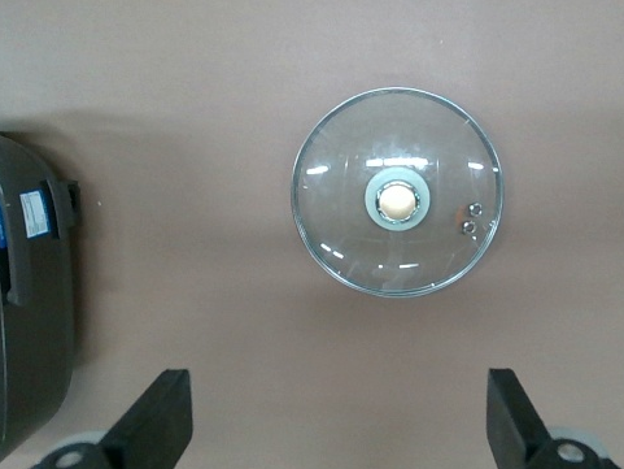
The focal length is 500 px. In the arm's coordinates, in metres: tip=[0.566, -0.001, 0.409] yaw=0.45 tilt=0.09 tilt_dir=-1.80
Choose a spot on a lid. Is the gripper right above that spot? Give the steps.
Lid: at (397, 194)
Going straight down, the gripper lands at: (381, 196)
Error right in the picture ≈ 0.017 m
Error up in the picture ≈ 0.002 m
Picture right, in the arm's axes = (cos(yaw), sin(yaw)) = (cos(0.45), sin(0.45)) = (0.900, 0.435)
Picture up, in the arm's axes = (-sin(yaw), cos(yaw)) = (-0.435, 0.900)
Move = error right × picture right + error up × picture up = 0.017 × (0.900, 0.435) + 0.002 × (-0.435, 0.900) = (0.014, 0.009) m
Target = tip + move = (0.566, -0.001) + (0.014, 0.009) = (0.580, 0.008) m
Distance to move = √(0.014² + 0.009²) = 0.017 m
Lined up (within 0.02 m)? 0.017 < 0.02, so yes
